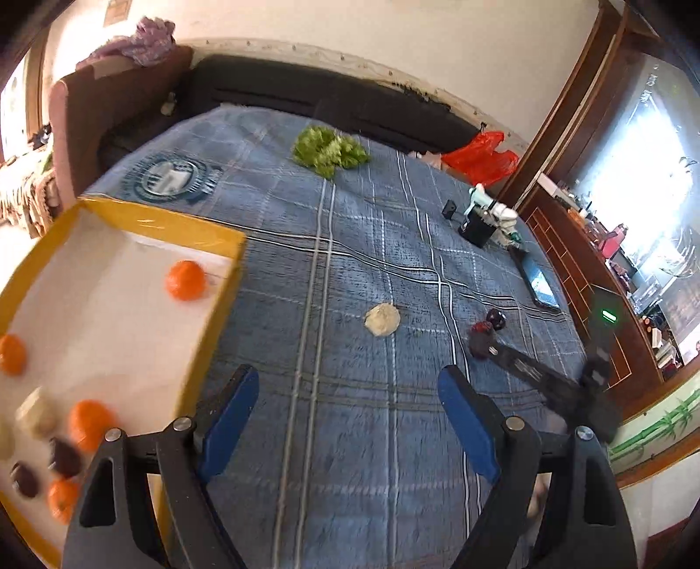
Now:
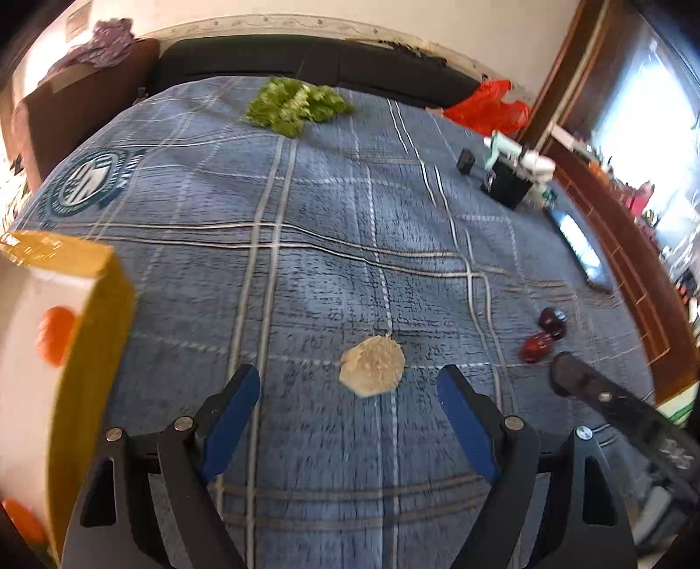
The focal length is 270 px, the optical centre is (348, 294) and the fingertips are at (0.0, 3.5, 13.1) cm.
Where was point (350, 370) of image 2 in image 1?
[371, 318]
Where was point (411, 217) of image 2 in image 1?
[406, 246]
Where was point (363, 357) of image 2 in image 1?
[378, 312]
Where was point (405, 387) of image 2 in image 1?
[399, 334]
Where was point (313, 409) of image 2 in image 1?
[351, 338]
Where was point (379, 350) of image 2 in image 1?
[387, 310]
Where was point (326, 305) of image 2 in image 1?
[357, 287]
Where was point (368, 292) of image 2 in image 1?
[381, 283]
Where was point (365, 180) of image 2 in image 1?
[380, 219]
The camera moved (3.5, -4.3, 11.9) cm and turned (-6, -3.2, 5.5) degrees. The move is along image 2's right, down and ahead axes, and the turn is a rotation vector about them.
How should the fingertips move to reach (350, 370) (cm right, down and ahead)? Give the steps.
Match in image 1: (371, 318)
Lens distortion: small
Corrected for the turn = (371, 318) rotated by (6, 3.2, -5.5) degrees = (387, 287)
Disparity in y = 287 - 370 = -83 px
Pixels from centre = 287 - 294 = -7 px
Depth = (focal length × move down - pixels from centre × move ahead) / disparity = (270 × (-4.3) - (-7) × 11.9) / (-83) = (-1161 - (-83.3)) / (-83) = -1077.7 / (-83) = 13.0 cm
Right of the camera = (x - centre x) × depth / focal length = (350 - 348) × 13.0 / 270 = 0.1 cm
Down from the camera = (y - centre y) × depth / focal length = (370 - 294) × 13.0 / 270 = 3.7 cm
From the fingertips = (right, down, depth) - fingertips = (0.1, 3.7, 13.0) - (0.0, 3.5, 13.1) = (0.1, 0.2, -0.1) cm
Would the fingertips close on that exact spot? yes
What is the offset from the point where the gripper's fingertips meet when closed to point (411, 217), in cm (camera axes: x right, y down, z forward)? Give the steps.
Match in image 1: (406, 246)
Lens distortion: small
Corrected for the turn = (406, 246) rotated by (6, 3.2, -5.5) degrees = (417, 209)
Disparity in y = 209 - 217 = -8 px, too small to triangulate
Depth by eye ≈ 20.1 cm
Right of the camera ≈ 4.9 cm
Down from the camera ≈ -6.0 cm
From the fingertips = (right, down, depth) - fingertips = (4.9, -6.0, 20.1) - (0.0, 3.5, 13.1) = (4.9, -9.5, 7.0) cm
Would the fingertips close on that exact spot? no
